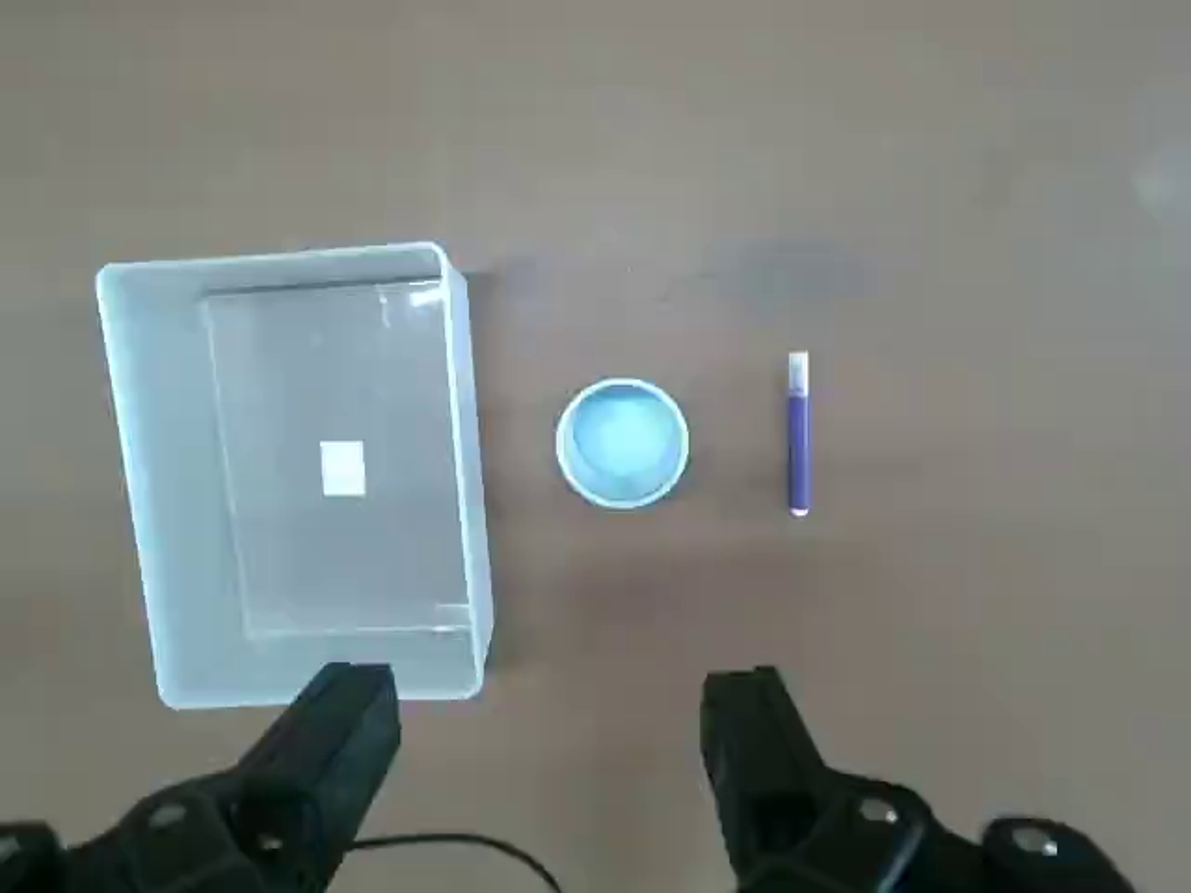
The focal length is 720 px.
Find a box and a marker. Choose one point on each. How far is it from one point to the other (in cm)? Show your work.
Box: at (464, 464), depth: about 52.9 cm
Marker: at (801, 436), depth: about 57.6 cm
Difference in the image plane: about 26.1 cm
Depth difference = 57.6 - 52.9 = 4.7 cm
Total distance = sqrt(difference in the image plane^2 + depth difference^2) = sqrt(26.1^2 + 4.7^2) = 26.5 cm
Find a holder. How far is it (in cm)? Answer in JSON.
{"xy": [620, 443], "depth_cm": 58.6}
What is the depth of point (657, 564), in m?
0.603
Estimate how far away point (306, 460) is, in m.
0.597
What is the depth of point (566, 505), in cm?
59.7
